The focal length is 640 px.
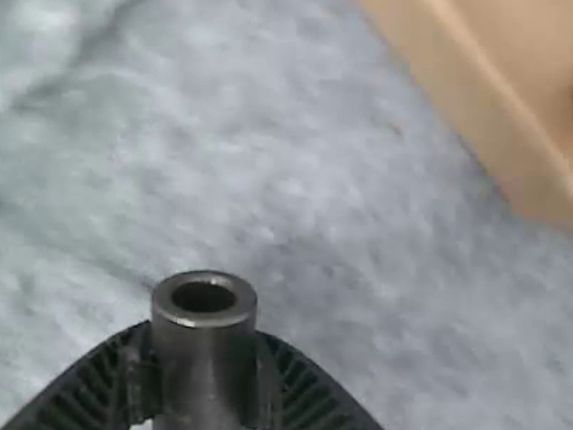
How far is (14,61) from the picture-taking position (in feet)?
0.430

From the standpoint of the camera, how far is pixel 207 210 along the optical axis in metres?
0.138

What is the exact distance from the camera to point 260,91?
138 millimetres

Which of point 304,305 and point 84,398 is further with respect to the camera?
point 304,305

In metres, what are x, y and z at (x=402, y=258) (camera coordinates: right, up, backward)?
(0.026, -0.010, -0.144)

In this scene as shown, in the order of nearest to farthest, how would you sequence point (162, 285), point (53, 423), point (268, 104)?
point (53, 423) → point (162, 285) → point (268, 104)

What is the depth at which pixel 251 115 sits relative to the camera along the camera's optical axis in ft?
0.452

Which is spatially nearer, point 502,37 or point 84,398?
point 84,398

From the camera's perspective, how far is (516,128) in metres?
0.107

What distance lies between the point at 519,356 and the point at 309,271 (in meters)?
0.052

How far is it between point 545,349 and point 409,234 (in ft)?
0.135

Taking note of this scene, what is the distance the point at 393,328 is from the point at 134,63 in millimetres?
81

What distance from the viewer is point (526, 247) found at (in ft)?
0.481

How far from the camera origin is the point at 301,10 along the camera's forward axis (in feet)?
0.452

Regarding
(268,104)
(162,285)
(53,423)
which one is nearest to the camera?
(53,423)

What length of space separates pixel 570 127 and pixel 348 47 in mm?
51

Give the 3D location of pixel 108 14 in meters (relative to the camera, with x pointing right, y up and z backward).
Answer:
(-0.037, 0.042, -0.133)

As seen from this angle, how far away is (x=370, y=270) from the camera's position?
0.469 feet

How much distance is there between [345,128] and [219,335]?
0.056 m

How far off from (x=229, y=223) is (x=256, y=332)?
0.030 metres

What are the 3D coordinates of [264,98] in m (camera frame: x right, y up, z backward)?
(-0.005, 0.025, -0.138)

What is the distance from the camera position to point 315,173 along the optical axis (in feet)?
0.460
